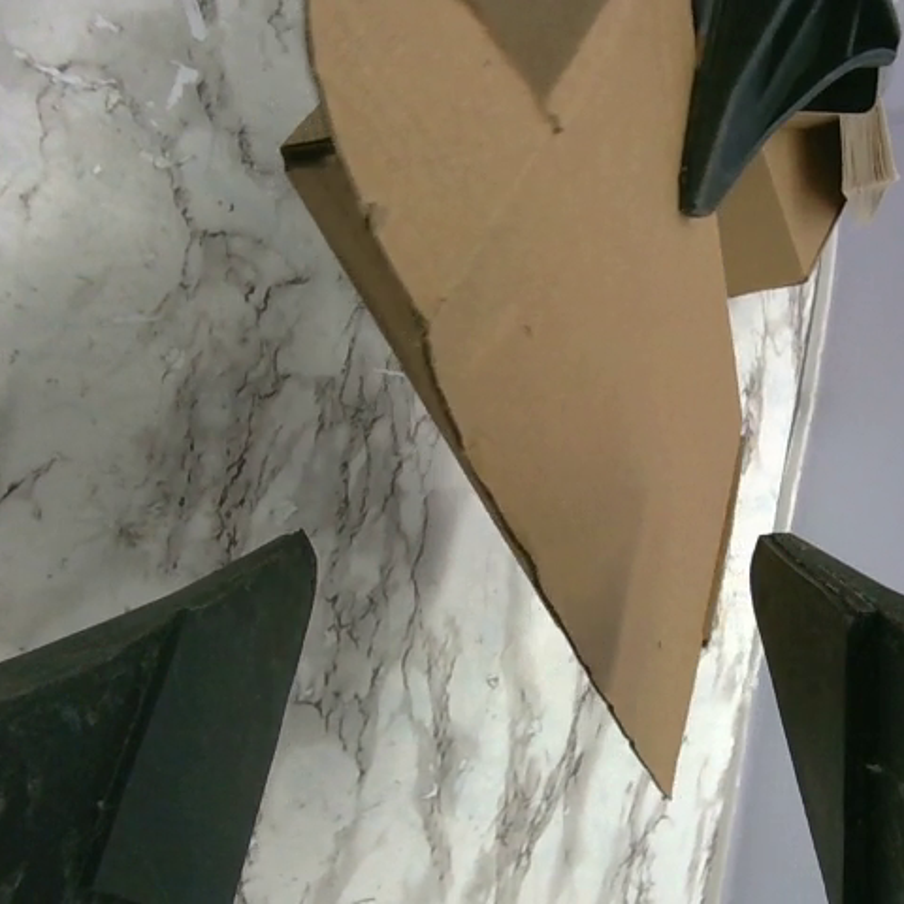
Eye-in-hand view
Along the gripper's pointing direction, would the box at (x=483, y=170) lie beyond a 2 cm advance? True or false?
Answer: false
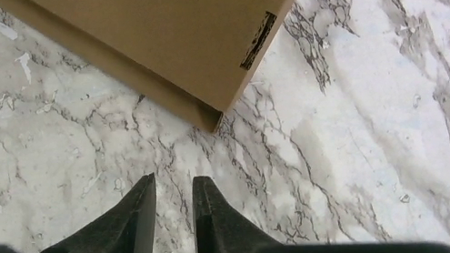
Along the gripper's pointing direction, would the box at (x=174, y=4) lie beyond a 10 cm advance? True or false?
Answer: false
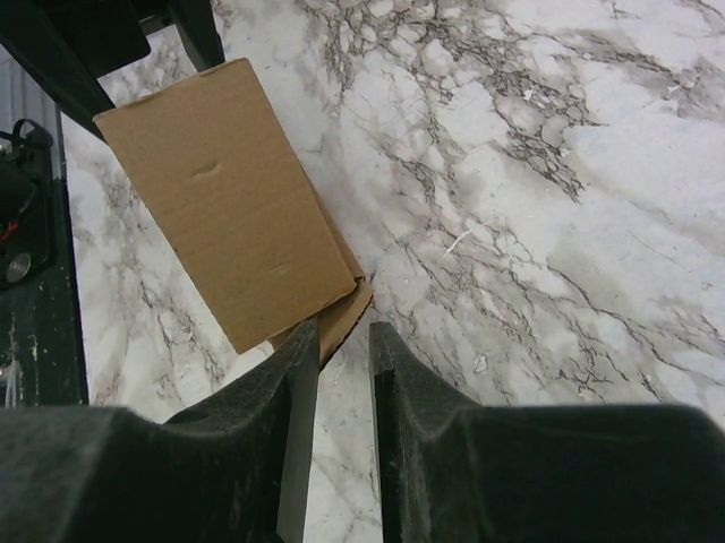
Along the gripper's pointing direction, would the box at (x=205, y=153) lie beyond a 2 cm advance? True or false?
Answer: true
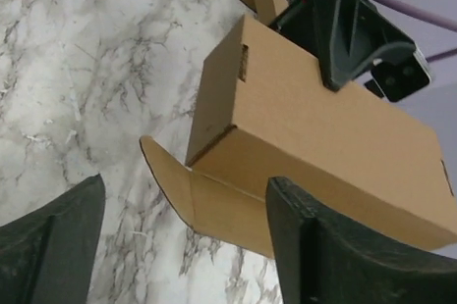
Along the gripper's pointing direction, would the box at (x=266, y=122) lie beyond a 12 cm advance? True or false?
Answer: false
